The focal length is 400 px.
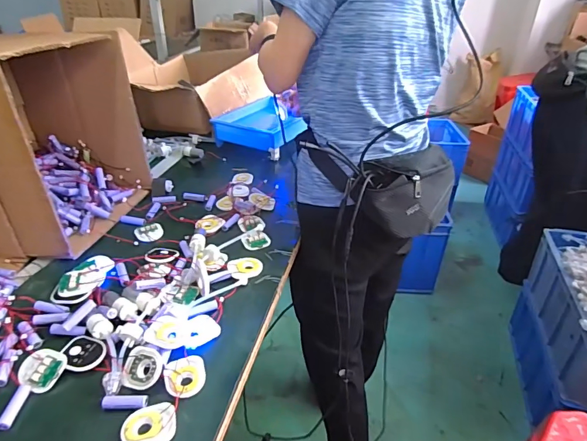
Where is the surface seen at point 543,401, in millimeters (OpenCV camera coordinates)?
(705, 508, 1129)

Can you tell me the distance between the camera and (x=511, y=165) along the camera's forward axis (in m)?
1.900

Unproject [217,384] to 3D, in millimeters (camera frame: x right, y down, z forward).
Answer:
(-95, 204, 498)

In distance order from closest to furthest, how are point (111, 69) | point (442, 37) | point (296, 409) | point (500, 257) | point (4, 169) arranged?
point (4, 169) < point (442, 37) < point (111, 69) < point (296, 409) < point (500, 257)

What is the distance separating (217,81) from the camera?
46.89 inches

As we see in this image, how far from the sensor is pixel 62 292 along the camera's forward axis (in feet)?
2.034

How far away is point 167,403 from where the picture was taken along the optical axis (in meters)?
0.477

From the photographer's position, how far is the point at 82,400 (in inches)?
19.33

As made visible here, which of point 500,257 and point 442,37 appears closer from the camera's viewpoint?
point 442,37

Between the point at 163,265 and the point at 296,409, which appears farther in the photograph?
the point at 296,409

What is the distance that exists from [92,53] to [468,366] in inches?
56.23

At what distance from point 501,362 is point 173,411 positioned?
4.238 ft

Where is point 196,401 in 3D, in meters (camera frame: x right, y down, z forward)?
(-0.116, 0.216, 0.480)

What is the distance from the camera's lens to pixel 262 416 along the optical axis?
3.982 ft

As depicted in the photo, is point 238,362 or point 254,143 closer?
point 238,362

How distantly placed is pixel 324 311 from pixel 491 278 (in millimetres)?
1172

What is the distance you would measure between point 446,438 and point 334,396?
0.504 m

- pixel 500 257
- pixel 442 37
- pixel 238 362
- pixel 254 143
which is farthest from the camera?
pixel 500 257

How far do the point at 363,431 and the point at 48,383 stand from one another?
0.698m

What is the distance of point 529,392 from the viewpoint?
4.056 ft

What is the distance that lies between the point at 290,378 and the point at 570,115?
1197 mm

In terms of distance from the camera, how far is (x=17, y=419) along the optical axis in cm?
47.1

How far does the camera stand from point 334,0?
0.611 meters
